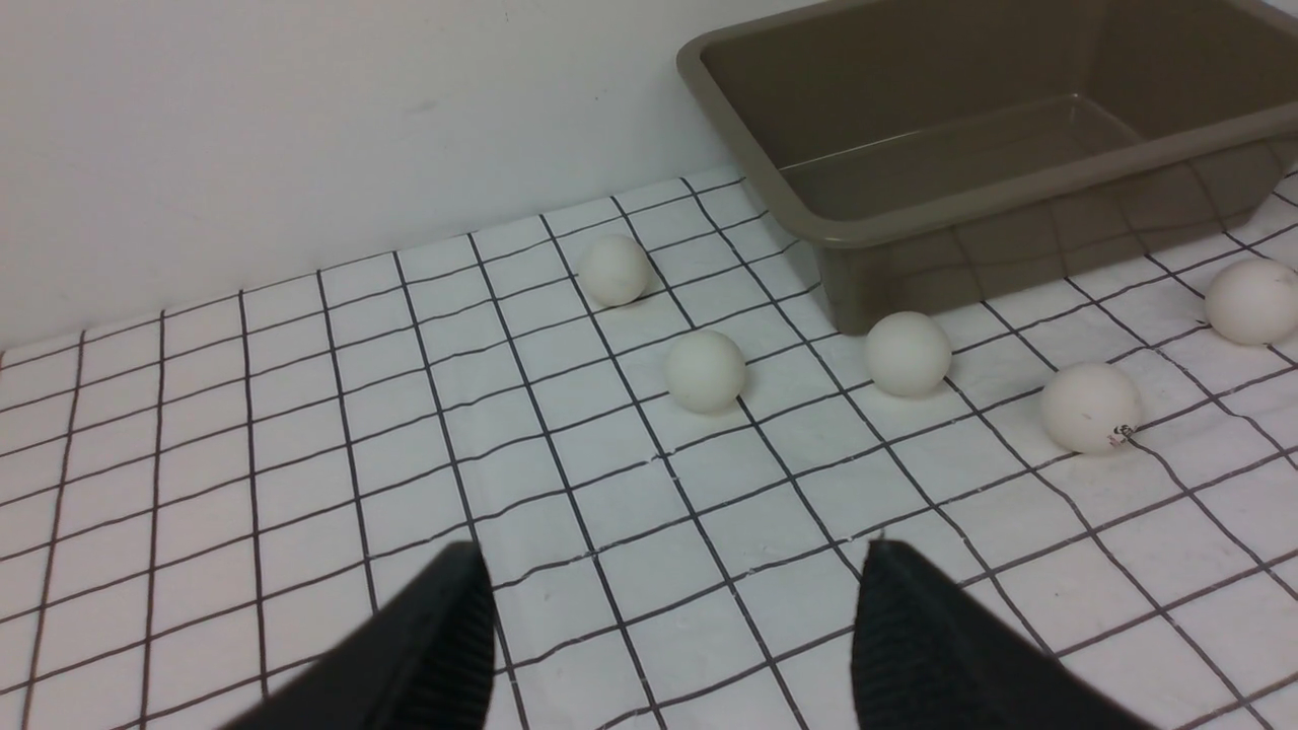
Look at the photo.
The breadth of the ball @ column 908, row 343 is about 40 mm.
